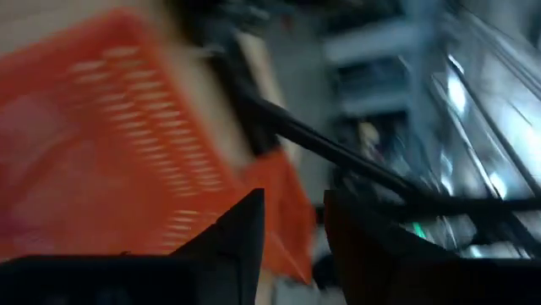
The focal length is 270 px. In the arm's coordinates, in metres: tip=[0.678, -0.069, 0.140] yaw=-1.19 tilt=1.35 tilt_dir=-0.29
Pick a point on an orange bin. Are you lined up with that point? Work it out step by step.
Orange bin: at (119, 183)
Where the gripper would land, going straight down: (71, 230)
Offset right in the image ~ 0.020 m
Offset up in the image ~ 0.035 m
Image right, in the arm's axes = (cos(yaw), sin(yaw)) = (cos(-1.19), sin(-1.19)) = (0.372, -0.928)
Image up, in the arm's axes = (-sin(yaw), cos(yaw)) = (0.928, 0.372)
Move = offset right * image right + offset up * image up = 0.020 * (0.372, -0.928) + 0.035 * (0.928, 0.372) = (0.040, -0.006) m
New position = tip + move = (0.678, -0.069) + (0.040, -0.006) = (0.718, -0.075) m
Length of the move = sqrt(0.040**2 + (-0.006)**2) = 0.040 m
Lined up (within 0.02 m)? 0.040 >= 0.02, so no
